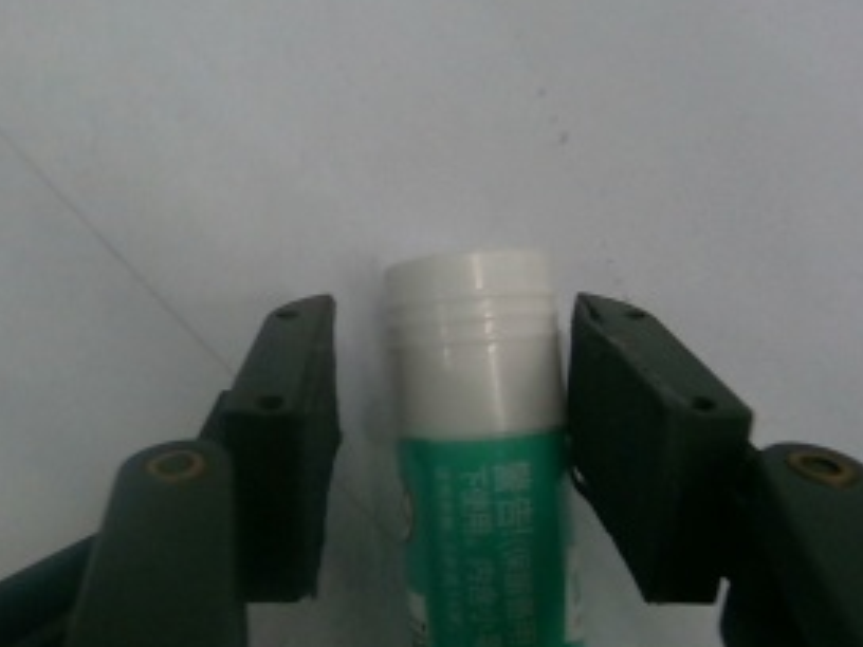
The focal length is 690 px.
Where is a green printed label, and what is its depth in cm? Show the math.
Location: (490, 540)
Edges: (407, 572), (572, 563)
Span in pixels = √((572 - 407)² + (572 - 563)²) = 165 px
True span ≈ 2.3 cm
Depth = focal length · true span / span in pixels = 690 · 2.3 / 165 = 9.6 cm
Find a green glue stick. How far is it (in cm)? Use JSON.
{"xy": [471, 315], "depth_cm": 9.9}
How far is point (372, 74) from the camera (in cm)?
12.7
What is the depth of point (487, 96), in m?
0.126
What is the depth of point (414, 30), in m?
0.127
